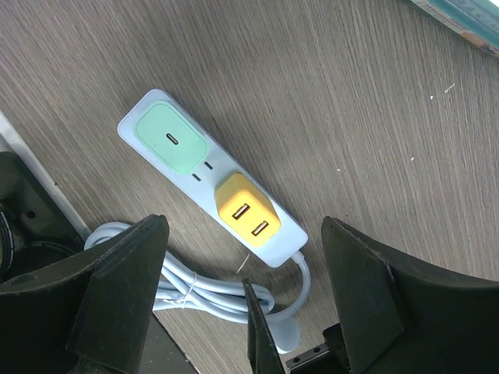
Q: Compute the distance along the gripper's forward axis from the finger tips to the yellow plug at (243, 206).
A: About 33 mm.
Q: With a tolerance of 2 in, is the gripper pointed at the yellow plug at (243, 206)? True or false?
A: True.
